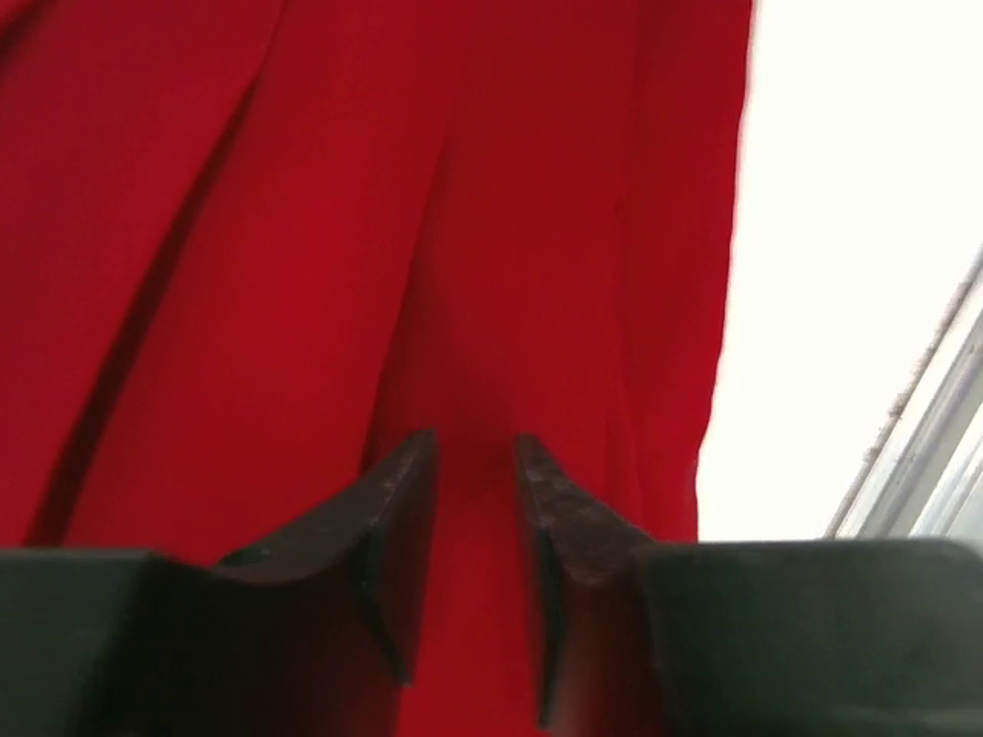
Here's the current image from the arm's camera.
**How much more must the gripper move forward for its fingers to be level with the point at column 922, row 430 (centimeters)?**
5.6

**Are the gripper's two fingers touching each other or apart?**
Apart, with a gap between them

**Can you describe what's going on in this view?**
Two dark gripper fingers reach up from the bottom of the view in front of a large piece of red cloth with long folds. To the right of the cloth is a bright white area, with pale grey and white strips running diagonally at the far edge.

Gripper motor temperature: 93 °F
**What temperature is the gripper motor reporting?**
The gripper motor is reporting 93 °F.

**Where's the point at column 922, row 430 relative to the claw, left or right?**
right

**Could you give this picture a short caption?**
Gripper over red fabric

